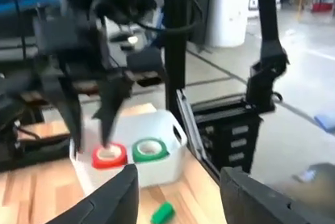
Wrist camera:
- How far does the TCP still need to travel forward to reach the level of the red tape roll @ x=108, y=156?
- ~327 mm
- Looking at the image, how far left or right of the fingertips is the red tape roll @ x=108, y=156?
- left by 97 mm
